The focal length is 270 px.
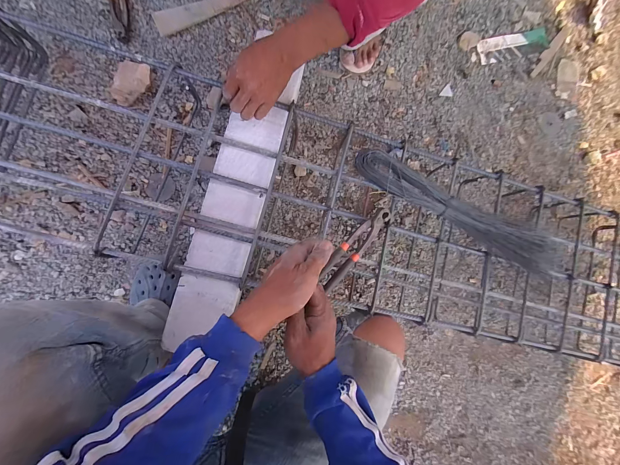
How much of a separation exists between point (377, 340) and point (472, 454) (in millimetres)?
589

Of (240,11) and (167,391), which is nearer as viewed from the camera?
(167,391)

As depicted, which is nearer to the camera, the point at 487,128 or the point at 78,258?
the point at 78,258

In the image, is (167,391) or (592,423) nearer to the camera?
(167,391)

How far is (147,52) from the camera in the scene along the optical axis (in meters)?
0.661

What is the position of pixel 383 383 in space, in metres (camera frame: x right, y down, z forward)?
(0.121, 0.251, 0.453)

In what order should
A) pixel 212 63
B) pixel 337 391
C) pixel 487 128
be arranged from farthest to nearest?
pixel 487 128
pixel 212 63
pixel 337 391

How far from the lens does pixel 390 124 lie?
764mm

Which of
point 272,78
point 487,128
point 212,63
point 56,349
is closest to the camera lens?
point 56,349

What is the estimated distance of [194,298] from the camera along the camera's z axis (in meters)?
0.464

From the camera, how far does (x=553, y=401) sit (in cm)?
83.0

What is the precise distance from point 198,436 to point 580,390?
3.817 ft

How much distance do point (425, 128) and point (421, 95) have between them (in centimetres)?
9.7

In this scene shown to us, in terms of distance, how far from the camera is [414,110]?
0.780 metres

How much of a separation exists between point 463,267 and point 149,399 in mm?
811

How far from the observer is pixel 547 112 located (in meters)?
0.866

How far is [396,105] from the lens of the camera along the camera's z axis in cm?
76.9

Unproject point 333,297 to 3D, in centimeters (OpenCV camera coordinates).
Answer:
(6.2, 17.0, 71.3)

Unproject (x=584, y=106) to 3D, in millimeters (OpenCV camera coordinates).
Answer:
(882, -406, 878)

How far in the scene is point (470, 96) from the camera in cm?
81.5

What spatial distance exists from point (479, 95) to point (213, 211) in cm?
85.1

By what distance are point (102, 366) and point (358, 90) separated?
2.605 feet

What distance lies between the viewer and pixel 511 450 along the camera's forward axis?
78.1 cm
